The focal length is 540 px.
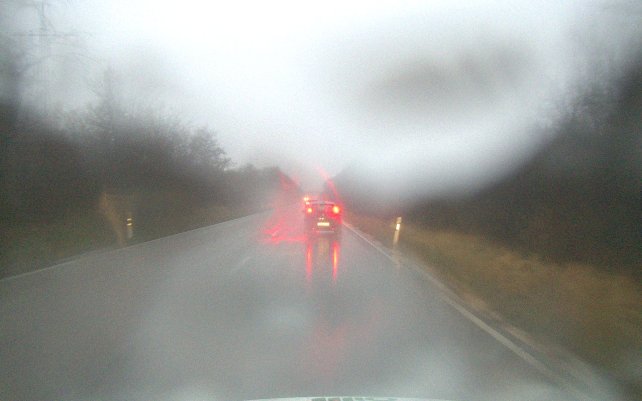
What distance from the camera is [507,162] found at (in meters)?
19.6

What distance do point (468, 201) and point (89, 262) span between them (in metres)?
17.2

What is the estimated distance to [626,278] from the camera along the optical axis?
992 centimetres

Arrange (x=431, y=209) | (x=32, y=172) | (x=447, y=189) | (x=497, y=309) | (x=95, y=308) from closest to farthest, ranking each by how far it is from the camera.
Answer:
1. (x=95, y=308)
2. (x=497, y=309)
3. (x=32, y=172)
4. (x=447, y=189)
5. (x=431, y=209)

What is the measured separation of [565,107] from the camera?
571 inches

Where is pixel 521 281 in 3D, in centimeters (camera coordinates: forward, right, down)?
(942, 341, 141)

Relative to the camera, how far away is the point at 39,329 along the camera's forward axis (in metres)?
6.18

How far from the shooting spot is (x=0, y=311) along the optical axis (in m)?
7.16

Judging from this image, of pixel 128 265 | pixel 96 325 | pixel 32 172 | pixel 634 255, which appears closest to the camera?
pixel 96 325

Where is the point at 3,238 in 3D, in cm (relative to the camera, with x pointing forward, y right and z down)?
(1603, -958, 116)

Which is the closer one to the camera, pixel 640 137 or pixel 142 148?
pixel 640 137

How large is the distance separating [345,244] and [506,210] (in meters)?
6.64

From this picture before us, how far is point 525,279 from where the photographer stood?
1045 centimetres

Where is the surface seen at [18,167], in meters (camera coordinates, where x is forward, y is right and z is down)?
(18.12, -10.32, -0.94)

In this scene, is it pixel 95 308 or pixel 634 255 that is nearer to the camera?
pixel 95 308

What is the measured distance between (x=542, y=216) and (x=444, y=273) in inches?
267

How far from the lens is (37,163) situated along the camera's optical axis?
64.6 feet

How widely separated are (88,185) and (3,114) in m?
5.52

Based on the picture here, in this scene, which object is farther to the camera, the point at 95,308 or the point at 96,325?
the point at 95,308

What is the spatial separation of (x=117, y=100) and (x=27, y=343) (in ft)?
86.4

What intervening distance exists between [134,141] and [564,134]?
1062 inches

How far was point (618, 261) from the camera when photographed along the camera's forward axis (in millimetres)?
12851

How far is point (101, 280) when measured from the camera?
9.88m
